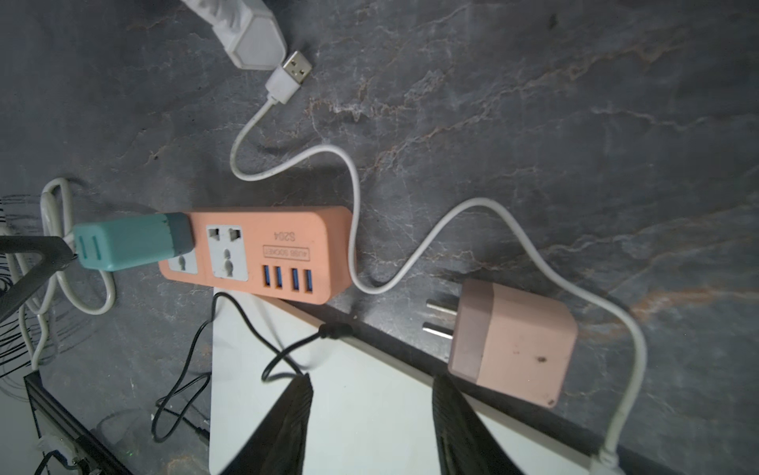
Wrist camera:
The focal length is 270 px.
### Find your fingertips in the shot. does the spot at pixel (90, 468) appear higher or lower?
The spot at pixel (90, 468) is lower in the shot.

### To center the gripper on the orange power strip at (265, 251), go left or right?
I'd say left.

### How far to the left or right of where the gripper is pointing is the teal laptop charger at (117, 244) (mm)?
141 mm left, approximately.

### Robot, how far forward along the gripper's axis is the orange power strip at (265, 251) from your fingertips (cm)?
That'd be 7.5 cm.

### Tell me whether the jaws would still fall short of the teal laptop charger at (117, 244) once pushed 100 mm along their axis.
No

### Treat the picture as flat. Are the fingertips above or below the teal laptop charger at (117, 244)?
In the picture, the fingertips are below the teal laptop charger at (117, 244).

